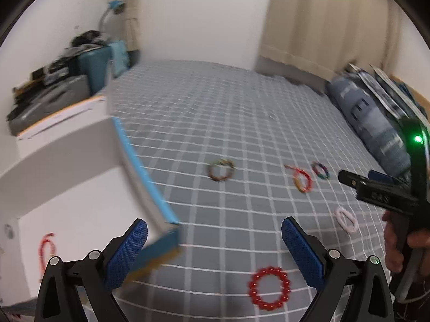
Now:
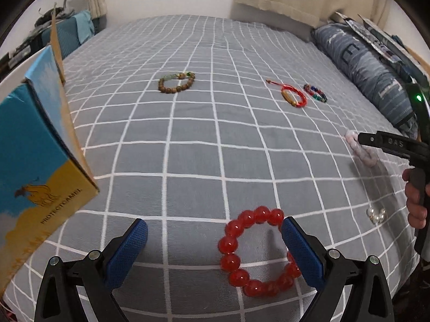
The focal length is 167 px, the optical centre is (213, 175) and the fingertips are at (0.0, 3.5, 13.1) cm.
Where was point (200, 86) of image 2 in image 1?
[237, 174]
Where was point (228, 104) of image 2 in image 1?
[257, 197]
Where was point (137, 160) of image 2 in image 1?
[204, 237]
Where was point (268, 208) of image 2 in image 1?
[275, 267]
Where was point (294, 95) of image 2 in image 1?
[302, 179]
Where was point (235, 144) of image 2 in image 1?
[259, 229]
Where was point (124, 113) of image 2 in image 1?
[187, 197]
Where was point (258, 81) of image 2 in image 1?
[277, 167]
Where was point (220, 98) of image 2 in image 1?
[251, 190]
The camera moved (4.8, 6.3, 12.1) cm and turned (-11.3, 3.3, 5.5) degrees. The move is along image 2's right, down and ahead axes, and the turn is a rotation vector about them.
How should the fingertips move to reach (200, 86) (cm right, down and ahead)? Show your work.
Same point in image 1: (237, 174)
Lens distortion: too large to triangulate
Depth ~ 22.9 cm
Right of the camera ~ -2.0 cm
Down from the camera ~ -13.6 cm
Offset = (right, down, depth) - fingertips = (-2.0, -13.6, 22.9) - (0.0, 3.5, 13.1) = (-2.0, -17.1, 9.8) cm
If I closed now, would that point be between the fingertips? no
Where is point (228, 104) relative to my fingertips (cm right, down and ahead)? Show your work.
Same point in image 1: (257, 197)
Lens distortion: too large to triangulate
Depth ~ 20.5 cm
Right of the camera ~ 1.9 cm
Down from the camera ~ -9.3 cm
Offset = (right, down, depth) - fingertips = (1.9, -9.3, 20.5) - (0.0, 3.5, 13.1) = (1.9, -12.8, 7.4) cm
If I closed now, would that point be between the fingertips? no
